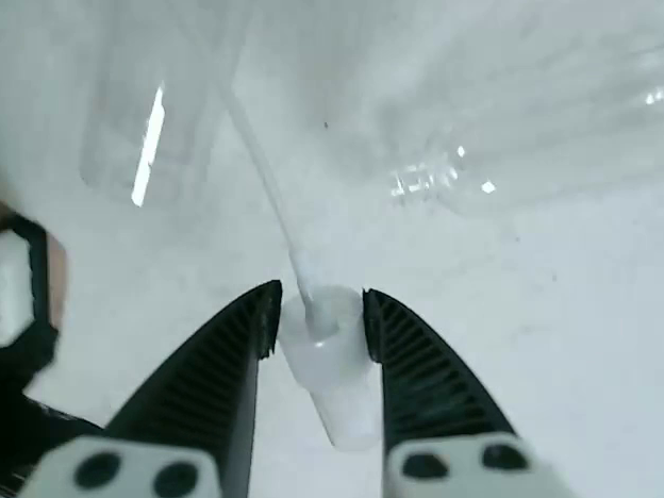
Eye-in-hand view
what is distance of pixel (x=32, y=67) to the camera 18 cm
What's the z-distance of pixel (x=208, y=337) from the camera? 11 cm
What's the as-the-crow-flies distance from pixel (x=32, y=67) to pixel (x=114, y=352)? 14 cm
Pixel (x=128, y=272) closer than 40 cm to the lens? yes
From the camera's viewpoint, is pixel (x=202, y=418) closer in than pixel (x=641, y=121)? yes
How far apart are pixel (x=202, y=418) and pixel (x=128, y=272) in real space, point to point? 16 cm
